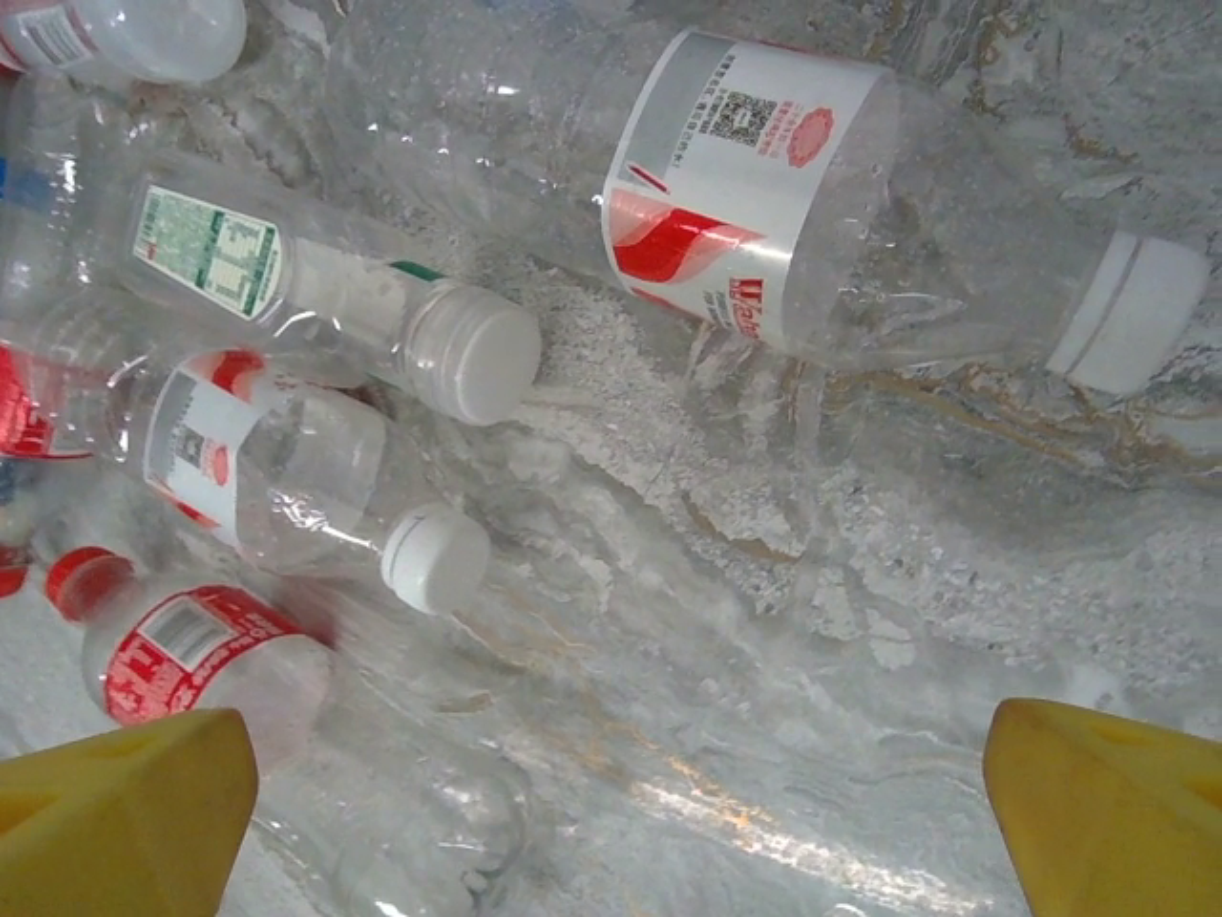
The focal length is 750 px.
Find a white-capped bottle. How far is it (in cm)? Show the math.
Location: (812, 205)
Opposite edges: (711, 319), (810, 57)
Size in pixels = sqrt((810 - 711)^2 + (319 - 57)^2) = 280 px
Physical size: about 6.2 cm
Distance from the camera = focal length * physical size / size in pixels = 750 * 6.2 / 280 = 16.6 cm
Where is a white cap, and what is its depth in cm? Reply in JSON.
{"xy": [1148, 287], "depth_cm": 14.3}
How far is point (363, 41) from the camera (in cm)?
29.8
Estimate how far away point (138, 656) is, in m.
0.26
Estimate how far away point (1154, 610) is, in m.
0.17
